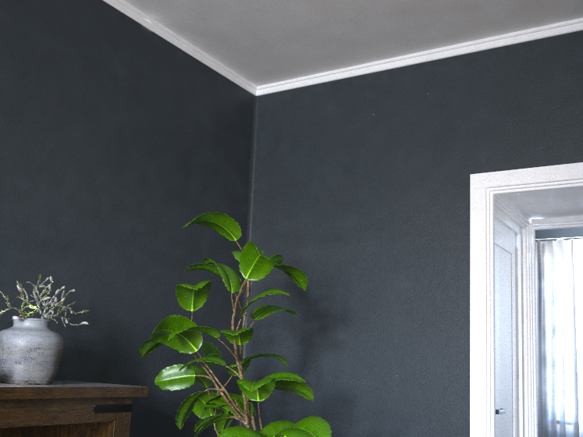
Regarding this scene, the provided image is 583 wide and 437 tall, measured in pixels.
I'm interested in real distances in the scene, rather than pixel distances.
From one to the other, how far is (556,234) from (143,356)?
237 inches

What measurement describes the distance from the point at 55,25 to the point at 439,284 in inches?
86.9

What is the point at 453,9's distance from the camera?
3.41 metres

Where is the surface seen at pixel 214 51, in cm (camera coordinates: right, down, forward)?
(-44, -94, 393)

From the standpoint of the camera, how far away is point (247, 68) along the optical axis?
4132mm

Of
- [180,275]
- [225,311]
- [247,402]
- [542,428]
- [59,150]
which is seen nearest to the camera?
[247,402]

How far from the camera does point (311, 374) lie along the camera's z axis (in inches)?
150

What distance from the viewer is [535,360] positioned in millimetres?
4141

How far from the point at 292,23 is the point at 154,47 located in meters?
0.72

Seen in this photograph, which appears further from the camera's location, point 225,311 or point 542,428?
point 542,428

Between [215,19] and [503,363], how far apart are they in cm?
239

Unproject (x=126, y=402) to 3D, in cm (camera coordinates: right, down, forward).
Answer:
(-64, 72, 265)

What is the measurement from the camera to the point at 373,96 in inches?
157

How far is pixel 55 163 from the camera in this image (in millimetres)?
2978

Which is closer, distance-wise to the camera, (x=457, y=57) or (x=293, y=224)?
(x=457, y=57)

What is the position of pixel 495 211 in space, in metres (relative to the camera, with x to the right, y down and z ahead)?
(1.09, -0.03, 3.76)

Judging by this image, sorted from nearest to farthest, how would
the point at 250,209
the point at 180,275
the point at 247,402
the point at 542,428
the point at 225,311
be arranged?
the point at 247,402
the point at 180,275
the point at 225,311
the point at 250,209
the point at 542,428

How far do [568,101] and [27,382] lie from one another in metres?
2.74

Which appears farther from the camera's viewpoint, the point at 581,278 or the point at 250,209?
the point at 581,278

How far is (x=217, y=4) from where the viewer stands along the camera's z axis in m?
3.42

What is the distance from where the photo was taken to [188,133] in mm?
3793

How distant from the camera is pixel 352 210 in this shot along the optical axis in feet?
12.8

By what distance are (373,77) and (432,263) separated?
3.74 feet
